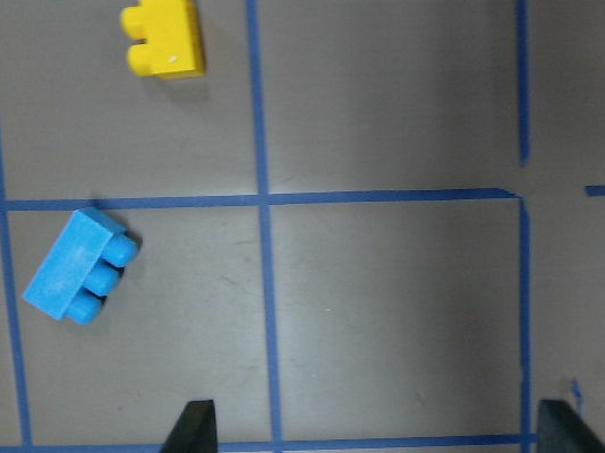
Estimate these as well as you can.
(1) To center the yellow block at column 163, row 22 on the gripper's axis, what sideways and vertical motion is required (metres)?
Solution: 0.160m to the left / 0.188m up.
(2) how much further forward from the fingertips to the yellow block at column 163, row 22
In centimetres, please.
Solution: 29.5cm.
